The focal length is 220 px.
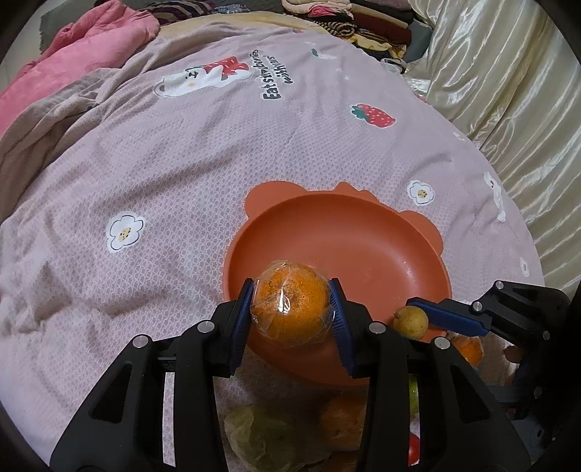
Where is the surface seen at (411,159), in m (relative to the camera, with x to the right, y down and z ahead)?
(0.140, -0.085, 0.223)

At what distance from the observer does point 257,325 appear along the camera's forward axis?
0.094 m

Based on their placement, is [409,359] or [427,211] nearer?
[409,359]

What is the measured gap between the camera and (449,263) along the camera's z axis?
0.168m

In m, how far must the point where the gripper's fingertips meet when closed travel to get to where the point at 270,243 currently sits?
0.035

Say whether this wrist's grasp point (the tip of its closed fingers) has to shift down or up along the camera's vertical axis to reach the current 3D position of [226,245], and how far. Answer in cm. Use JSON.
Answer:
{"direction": "up", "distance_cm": 2.6}

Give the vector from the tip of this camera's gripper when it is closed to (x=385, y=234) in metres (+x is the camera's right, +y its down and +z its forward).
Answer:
(0.074, -0.033, 0.033)

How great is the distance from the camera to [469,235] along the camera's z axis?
0.648 feet

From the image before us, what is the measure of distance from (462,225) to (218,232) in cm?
24.3

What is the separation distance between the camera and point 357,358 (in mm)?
64

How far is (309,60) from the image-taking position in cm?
36.1

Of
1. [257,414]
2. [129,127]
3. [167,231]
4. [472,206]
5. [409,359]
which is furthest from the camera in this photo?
[472,206]

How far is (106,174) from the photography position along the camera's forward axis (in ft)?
0.466

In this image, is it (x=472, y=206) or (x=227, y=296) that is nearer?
(x=227, y=296)

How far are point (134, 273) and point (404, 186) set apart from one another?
243 millimetres

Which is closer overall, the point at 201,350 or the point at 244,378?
the point at 201,350

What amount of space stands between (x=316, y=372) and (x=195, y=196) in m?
0.146

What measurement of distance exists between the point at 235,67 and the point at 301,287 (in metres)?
0.380

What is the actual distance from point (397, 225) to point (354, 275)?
0.173 feet

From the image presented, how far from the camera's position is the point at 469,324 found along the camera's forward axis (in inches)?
3.62

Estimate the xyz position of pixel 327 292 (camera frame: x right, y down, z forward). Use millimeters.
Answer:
(18, 29, 104)

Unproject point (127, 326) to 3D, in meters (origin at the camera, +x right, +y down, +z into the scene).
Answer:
(-0.109, 0.063, 0.110)

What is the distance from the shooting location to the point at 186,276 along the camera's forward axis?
131mm

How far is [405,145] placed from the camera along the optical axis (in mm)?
238

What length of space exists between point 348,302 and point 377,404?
5.3cm

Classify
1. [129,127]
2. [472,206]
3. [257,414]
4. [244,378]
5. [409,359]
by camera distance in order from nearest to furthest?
[409,359], [257,414], [244,378], [129,127], [472,206]

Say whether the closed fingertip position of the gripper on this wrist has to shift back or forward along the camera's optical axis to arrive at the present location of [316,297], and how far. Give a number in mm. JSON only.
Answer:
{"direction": "back", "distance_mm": 33}
